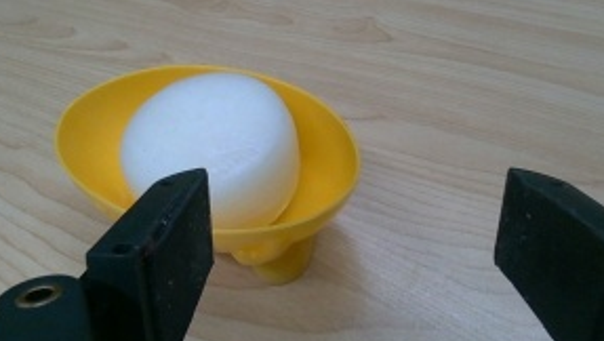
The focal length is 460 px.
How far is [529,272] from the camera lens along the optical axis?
8.9 centimetres

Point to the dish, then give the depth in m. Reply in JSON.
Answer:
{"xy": [95, 139], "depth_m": 0.200}

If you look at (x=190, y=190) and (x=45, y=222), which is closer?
(x=190, y=190)

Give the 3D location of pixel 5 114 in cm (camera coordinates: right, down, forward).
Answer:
(-18.2, -3.4, 28.7)

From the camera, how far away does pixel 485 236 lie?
19.5 centimetres

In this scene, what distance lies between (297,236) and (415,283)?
0.205ft

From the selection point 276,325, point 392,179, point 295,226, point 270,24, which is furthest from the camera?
point 270,24

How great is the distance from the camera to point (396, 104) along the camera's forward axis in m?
0.248

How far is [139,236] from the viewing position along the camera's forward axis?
0.073 meters

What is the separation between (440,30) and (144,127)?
0.638ft

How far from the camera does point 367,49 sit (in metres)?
0.279

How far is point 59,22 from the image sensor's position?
34.2cm

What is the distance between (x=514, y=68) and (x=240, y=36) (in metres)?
0.169

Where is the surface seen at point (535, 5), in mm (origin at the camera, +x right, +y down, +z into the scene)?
(146, -104, 283)

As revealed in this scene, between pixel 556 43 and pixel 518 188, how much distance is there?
0.695ft

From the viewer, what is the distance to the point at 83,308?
0.063m

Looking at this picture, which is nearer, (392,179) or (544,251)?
(544,251)

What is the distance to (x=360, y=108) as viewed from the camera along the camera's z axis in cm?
25.0
